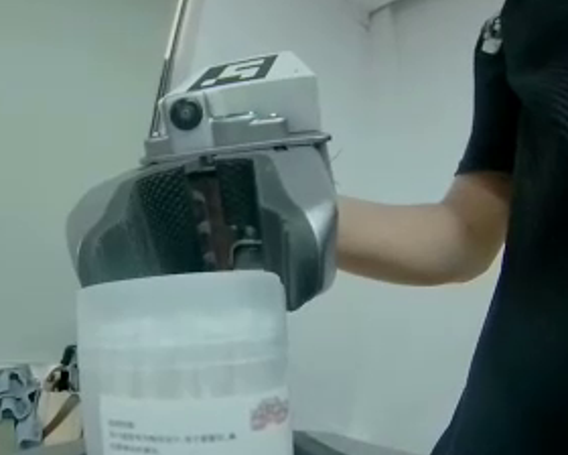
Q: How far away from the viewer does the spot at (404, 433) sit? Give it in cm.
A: 125.2 centimetres
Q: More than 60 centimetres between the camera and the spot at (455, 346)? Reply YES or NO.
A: YES
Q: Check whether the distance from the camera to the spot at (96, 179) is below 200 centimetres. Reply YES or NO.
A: YES
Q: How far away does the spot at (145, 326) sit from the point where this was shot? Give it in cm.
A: 6.2 centimetres
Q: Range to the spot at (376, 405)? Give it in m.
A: 1.386 metres
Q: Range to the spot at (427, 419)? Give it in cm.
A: 121.2 centimetres
